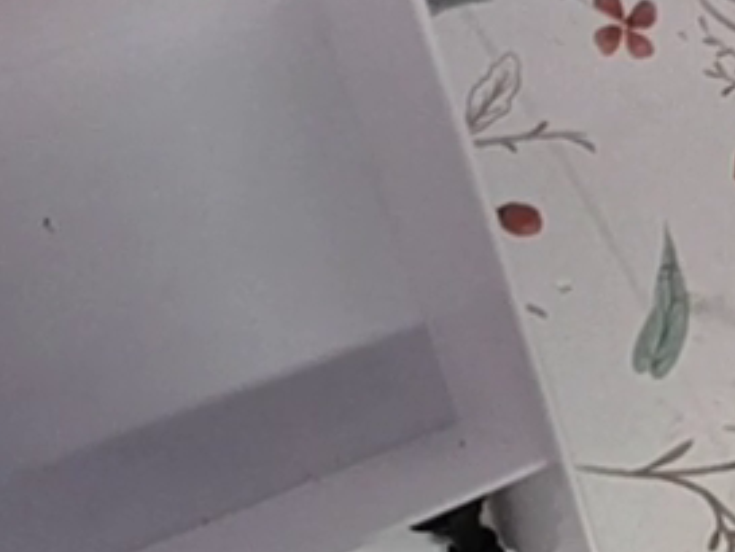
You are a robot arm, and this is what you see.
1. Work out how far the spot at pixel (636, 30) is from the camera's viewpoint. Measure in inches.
About 6.2 in.
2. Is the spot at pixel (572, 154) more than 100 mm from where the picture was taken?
Yes.
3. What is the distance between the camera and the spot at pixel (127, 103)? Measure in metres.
About 0.136 m.
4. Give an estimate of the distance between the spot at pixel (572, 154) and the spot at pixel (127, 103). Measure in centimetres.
About 7.4 cm.
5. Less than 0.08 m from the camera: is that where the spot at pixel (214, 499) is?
No.
